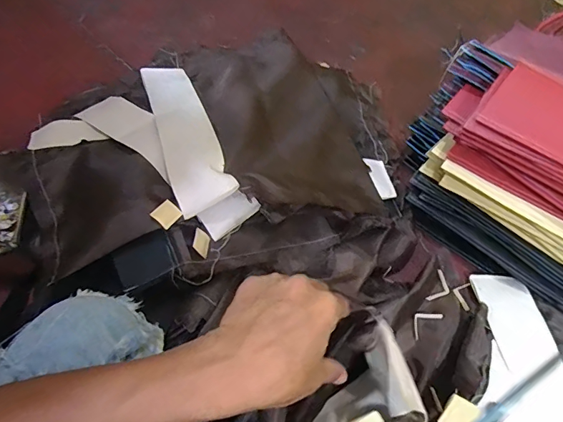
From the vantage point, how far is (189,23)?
995 mm

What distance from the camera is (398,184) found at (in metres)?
0.743

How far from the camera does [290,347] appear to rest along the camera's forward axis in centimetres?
28.2

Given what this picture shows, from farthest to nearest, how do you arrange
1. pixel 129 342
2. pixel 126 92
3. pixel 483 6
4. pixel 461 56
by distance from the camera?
pixel 483 6, pixel 126 92, pixel 461 56, pixel 129 342

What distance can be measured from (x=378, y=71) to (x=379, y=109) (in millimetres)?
161

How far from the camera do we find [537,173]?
555 millimetres

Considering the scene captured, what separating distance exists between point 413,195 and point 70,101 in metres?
0.642

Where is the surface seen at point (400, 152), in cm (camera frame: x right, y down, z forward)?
(20.8, -10.2, 76.3)

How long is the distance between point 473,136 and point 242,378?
44.4 centimetres

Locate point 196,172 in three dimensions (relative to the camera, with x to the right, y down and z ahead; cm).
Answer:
(-10.5, -4.7, 52.7)

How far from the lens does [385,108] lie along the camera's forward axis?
85.5cm

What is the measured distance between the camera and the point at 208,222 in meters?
0.534

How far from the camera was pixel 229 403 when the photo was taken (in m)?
0.265

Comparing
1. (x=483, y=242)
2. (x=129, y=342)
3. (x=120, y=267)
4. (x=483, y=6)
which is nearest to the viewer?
(x=129, y=342)

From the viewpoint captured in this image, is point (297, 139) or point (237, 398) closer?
point (237, 398)

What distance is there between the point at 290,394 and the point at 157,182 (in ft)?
1.130

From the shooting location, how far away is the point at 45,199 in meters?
0.571

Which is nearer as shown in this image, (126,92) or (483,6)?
(126,92)

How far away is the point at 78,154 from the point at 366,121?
481 millimetres

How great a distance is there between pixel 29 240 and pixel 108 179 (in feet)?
0.534

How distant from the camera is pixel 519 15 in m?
1.129

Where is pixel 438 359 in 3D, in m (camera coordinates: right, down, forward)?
(0.198, 0.188, 0.554)

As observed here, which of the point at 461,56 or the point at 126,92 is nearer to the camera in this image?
the point at 461,56
